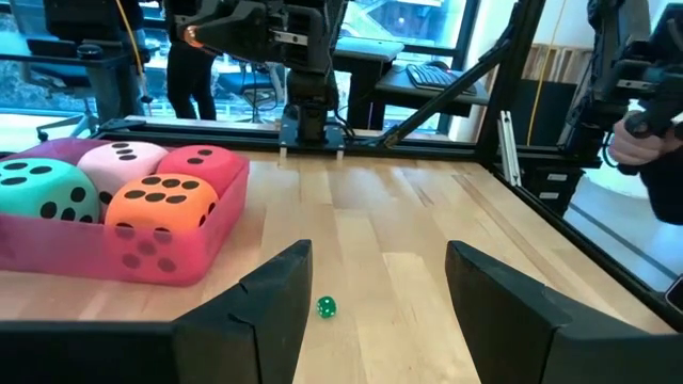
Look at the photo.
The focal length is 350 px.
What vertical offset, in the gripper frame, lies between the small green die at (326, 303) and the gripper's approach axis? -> Down 15.1cm
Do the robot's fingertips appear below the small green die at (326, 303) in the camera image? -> No
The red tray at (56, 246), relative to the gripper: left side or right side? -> Left
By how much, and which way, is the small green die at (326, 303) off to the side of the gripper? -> Left 2.8cm
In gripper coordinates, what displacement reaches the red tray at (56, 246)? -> Left 27.0cm, then down 9.3cm, then forward 17.4cm
